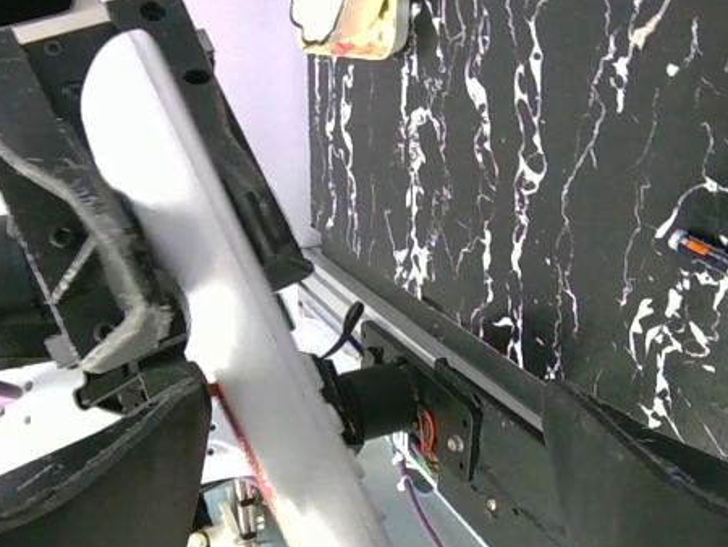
From this vantage point, how far off is the surface at <347, 544>? Answer in a sentence. -> The surface at <347, 544> sits 12.8 cm from the camera.
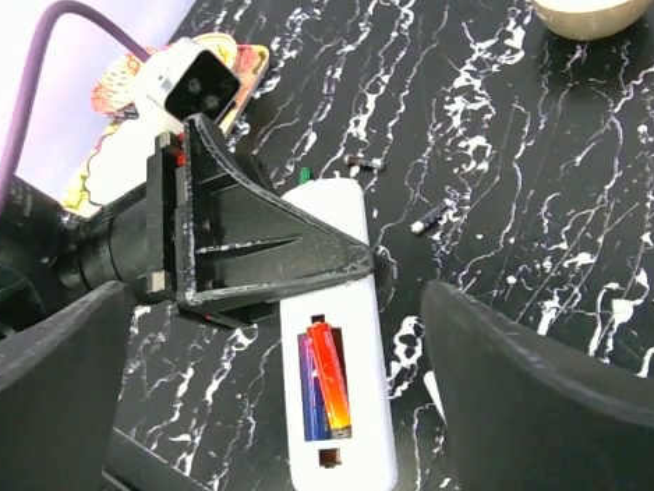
From this vantage point, how far off is the surface at <504, 158>? Answer in a sentence. -> The surface at <504, 158> sits 51.3 cm from the camera.
